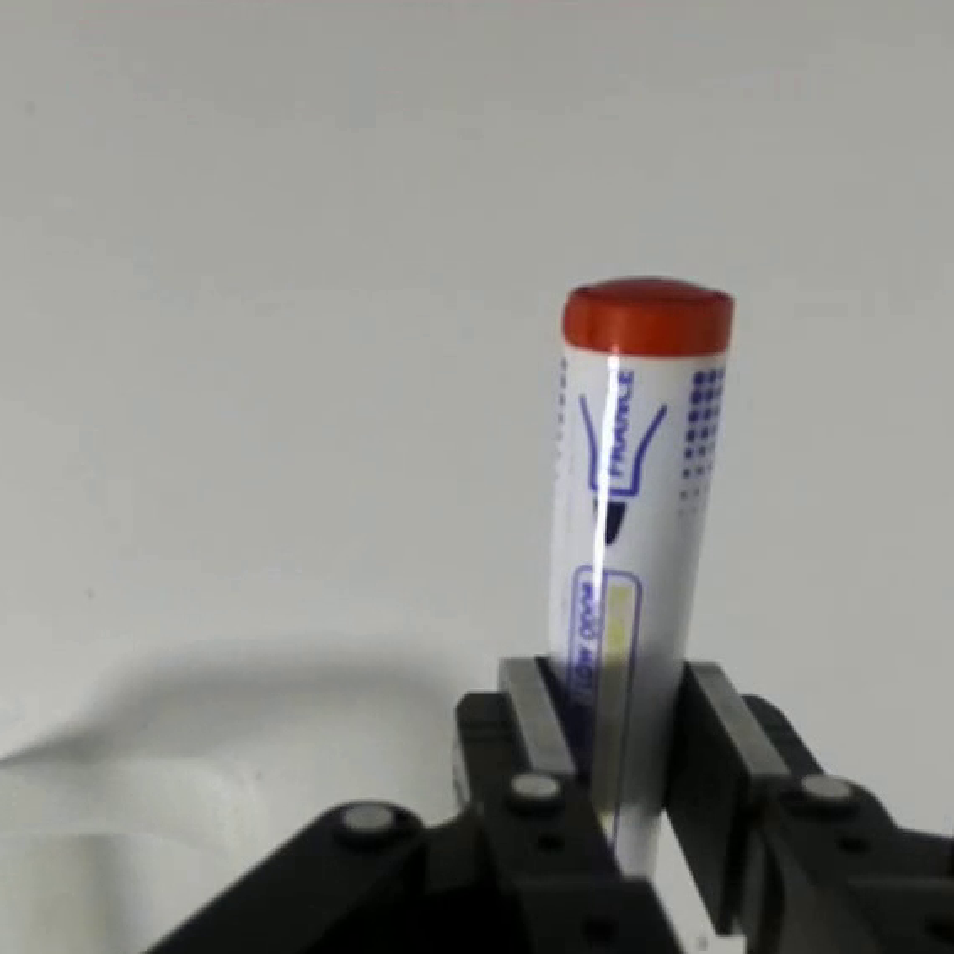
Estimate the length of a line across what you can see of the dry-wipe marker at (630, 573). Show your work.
Actual span ≈ 1.8 cm
Edges: (551, 564), (695, 582)
Span in pixels = sqrt((695 - 551)^2 + (582 - 564)^2) = 145 px
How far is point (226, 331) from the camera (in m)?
0.316
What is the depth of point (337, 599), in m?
0.344
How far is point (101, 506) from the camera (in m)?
0.334
